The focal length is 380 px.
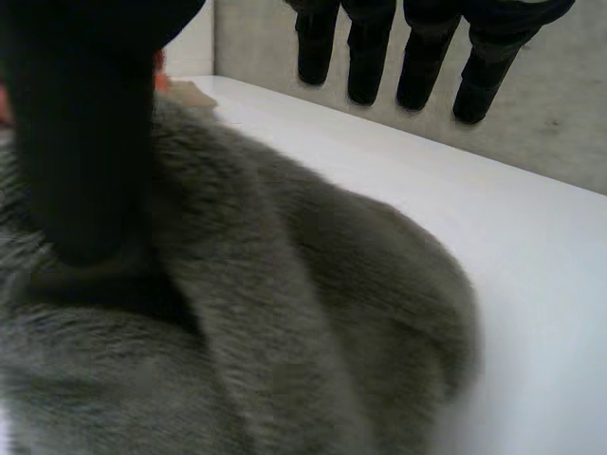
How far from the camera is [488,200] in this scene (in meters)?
0.446

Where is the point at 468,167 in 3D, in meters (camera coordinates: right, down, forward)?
(0.249, -0.085, 0.551)

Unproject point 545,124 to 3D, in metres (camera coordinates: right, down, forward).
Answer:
(0.365, -0.149, 0.551)

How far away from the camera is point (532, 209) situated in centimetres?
44.1

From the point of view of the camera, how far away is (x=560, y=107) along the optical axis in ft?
1.749

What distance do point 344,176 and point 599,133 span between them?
37.4cm

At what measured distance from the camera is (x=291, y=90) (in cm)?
84.2

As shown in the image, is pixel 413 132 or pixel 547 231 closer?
pixel 547 231

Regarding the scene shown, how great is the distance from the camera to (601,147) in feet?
1.695

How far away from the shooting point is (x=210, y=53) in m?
0.960

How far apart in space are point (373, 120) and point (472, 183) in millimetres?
295

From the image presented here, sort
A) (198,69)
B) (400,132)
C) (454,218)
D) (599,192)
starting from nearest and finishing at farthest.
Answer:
(454,218)
(599,192)
(400,132)
(198,69)

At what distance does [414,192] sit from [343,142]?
0.573 feet

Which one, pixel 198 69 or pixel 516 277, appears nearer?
pixel 516 277

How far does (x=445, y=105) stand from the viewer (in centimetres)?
63.8

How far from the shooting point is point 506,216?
0.413 meters

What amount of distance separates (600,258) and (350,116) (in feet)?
1.646
